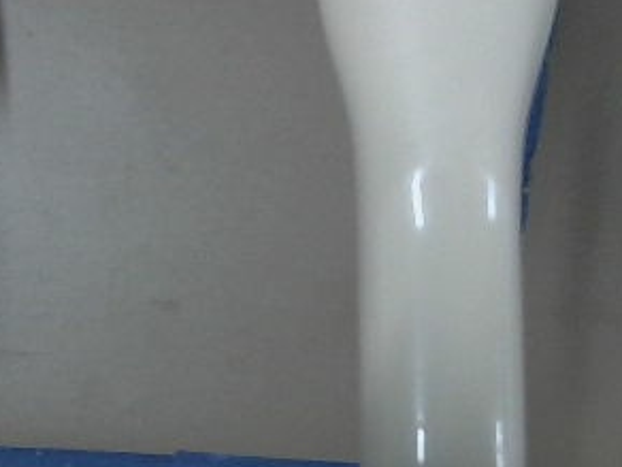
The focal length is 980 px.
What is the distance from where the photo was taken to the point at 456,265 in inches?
5.29

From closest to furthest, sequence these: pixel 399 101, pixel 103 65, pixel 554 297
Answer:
pixel 399 101, pixel 103 65, pixel 554 297

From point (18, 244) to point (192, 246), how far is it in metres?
0.055

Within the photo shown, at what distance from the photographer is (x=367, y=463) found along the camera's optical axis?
141 millimetres

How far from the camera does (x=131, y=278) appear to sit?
323 mm

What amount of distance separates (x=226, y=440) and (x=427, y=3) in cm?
23.5

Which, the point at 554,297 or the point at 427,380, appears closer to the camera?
the point at 427,380

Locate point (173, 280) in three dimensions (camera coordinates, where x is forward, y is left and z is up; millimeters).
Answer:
(323, 44, -15)

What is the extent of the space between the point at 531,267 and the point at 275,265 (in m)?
0.085

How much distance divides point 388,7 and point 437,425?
0.188 feet

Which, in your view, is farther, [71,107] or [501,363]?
[71,107]

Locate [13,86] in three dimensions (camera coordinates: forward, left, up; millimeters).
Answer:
(305, 90, 45)

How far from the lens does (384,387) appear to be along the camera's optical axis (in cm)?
13.8

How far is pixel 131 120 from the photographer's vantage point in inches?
12.14

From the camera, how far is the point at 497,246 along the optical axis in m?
0.136

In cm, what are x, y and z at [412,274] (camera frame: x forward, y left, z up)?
(13.5, -1.4, -0.6)

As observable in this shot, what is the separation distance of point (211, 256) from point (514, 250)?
7.55 inches

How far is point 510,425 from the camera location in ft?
0.452

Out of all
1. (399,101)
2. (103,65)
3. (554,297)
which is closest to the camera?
(399,101)

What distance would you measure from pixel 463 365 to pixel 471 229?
0.019 metres

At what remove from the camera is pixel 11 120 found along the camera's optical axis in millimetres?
308

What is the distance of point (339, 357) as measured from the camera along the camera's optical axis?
0.332 m
